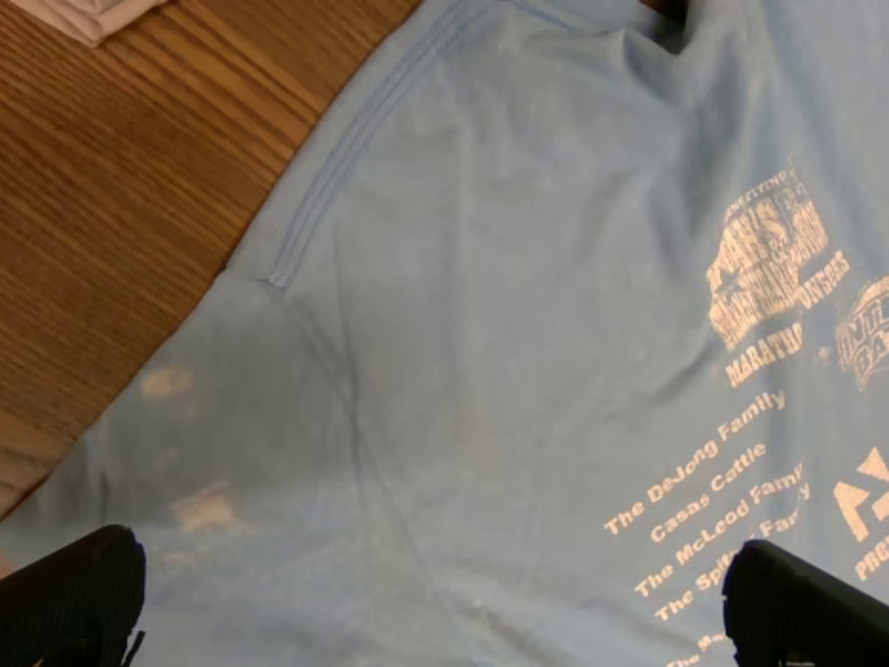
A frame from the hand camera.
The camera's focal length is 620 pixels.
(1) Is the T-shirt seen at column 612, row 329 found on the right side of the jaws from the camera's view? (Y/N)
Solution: Y
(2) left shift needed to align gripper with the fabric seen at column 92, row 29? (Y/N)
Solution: Y
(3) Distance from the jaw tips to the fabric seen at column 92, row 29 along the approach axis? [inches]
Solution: 6.3 inches
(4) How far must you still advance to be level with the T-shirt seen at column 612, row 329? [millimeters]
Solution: 176 millimeters
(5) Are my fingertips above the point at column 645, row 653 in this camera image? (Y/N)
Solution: Y
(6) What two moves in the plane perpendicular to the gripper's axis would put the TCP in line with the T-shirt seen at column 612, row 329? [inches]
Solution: right: 3.0 inches; down: 1.7 inches
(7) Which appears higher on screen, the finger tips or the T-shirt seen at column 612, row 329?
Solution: the T-shirt seen at column 612, row 329
